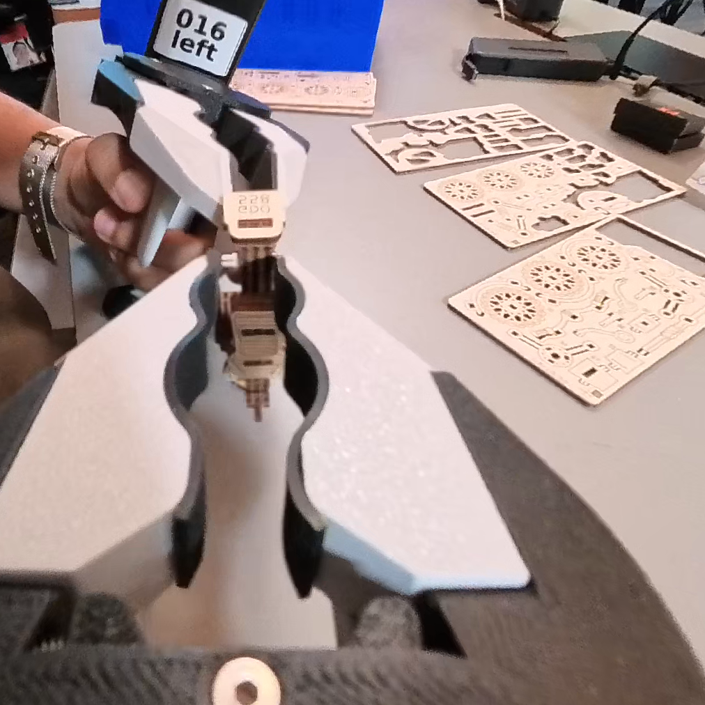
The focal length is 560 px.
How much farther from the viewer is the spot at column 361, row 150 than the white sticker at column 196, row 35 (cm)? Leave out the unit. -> 21.6
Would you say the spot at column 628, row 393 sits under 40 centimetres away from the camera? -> Yes
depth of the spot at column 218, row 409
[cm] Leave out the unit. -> 26.1
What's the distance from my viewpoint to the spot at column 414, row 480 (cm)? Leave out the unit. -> 7.9
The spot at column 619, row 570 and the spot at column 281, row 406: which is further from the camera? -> spot at column 281, row 406
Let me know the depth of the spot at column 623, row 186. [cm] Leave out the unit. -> 44.9
